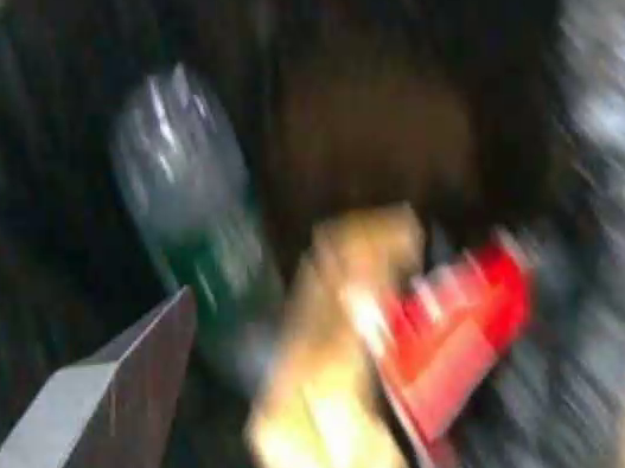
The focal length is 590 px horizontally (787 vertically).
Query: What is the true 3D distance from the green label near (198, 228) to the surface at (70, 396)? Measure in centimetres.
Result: Around 20.2 cm.
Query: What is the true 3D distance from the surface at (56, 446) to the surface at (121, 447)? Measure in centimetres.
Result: Around 1.4 cm.
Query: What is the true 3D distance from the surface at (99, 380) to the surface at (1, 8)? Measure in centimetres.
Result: Around 19.0 cm.
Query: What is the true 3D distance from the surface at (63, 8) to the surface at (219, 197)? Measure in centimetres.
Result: Around 9.3 cm.
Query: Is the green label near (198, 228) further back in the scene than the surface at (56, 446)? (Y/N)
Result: Y.
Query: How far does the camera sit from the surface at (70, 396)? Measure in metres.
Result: Around 0.099 m.
